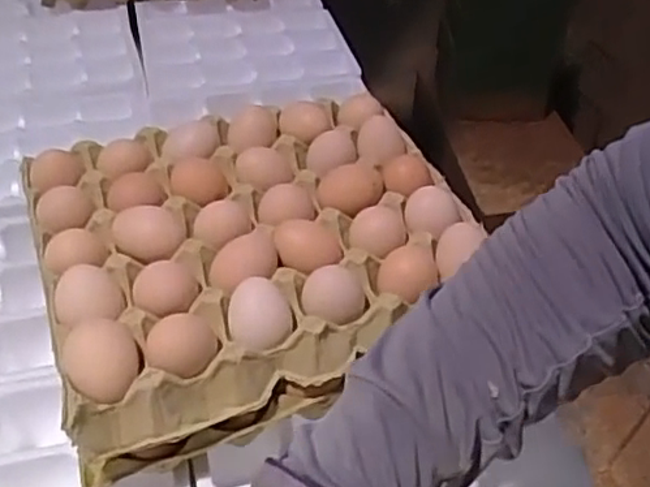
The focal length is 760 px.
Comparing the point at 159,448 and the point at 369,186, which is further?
the point at 369,186

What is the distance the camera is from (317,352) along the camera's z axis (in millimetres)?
474

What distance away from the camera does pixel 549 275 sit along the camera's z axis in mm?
331

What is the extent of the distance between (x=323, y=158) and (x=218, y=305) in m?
0.174

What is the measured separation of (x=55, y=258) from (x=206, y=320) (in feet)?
0.373

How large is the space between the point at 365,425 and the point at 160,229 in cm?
26.7

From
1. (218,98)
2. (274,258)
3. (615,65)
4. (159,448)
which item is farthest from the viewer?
(615,65)

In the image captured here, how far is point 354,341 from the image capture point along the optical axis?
0.486 metres

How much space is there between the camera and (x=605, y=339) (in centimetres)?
32.9

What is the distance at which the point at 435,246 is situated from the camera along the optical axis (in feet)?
1.743

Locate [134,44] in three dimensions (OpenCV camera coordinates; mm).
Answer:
(-231, -244, 948)

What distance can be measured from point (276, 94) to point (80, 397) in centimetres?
51.3

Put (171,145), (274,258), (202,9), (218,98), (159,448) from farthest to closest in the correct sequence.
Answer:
(202,9), (218,98), (171,145), (274,258), (159,448)

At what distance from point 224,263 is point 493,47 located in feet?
3.757

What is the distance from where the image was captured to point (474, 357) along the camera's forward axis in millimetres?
321

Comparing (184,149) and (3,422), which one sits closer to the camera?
(3,422)

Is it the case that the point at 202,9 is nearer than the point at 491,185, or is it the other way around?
the point at 202,9

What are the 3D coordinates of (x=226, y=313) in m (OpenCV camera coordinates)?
(-0.062, 0.044, 0.491)

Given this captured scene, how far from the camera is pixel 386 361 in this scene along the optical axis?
13.03 inches

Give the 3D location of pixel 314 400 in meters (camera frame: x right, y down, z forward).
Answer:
(-0.006, 0.098, 0.482)

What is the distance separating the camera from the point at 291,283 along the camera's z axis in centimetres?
50.4

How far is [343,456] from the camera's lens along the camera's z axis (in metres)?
0.304

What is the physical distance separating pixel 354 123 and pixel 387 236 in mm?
141
